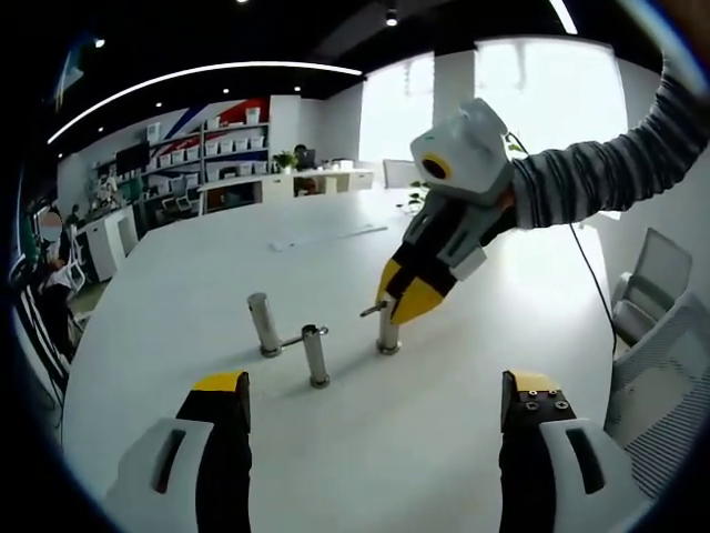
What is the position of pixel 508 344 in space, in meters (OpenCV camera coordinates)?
(0.165, 0.087, 0.235)

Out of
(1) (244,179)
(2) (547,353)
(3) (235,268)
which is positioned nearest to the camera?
(2) (547,353)

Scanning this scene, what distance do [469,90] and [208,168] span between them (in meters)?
4.871

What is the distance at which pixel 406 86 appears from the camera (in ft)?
9.331

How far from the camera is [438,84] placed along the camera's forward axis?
225.7 centimetres

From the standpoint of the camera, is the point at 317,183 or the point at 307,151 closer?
the point at 307,151

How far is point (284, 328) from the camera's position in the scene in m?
0.256

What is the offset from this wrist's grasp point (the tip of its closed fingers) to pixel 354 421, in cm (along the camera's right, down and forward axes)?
(-1.5, 6.1, 4.4)

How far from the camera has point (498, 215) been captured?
169 mm

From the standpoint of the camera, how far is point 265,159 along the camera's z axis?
172.80 inches

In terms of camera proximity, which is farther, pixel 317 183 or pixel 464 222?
pixel 317 183

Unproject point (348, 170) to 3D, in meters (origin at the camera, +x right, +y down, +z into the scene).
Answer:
(-0.317, -1.553, 3.401)

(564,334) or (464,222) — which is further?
(564,334)

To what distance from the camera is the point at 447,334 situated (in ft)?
0.840

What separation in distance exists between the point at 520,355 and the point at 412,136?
3624 mm

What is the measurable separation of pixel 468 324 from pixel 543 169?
20.0cm

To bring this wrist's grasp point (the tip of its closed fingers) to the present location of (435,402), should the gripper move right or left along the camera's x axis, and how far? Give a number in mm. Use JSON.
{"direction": "right", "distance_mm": 54}

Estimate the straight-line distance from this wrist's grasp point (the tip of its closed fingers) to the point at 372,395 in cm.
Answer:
8.4

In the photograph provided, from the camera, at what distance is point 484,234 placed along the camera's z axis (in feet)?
0.581

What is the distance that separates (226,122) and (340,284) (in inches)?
219.74

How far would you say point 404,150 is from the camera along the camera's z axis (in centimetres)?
331.0

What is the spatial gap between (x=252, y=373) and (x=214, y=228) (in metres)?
0.613

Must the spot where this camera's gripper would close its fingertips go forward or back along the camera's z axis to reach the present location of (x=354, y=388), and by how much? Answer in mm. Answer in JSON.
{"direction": "forward", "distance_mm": 75}

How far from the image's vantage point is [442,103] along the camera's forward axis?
2.338m

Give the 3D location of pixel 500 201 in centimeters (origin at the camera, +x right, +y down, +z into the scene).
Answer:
(11.3, -6.0, 17.3)

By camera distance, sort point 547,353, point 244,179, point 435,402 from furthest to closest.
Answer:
point 244,179 → point 547,353 → point 435,402

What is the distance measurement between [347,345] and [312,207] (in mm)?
702
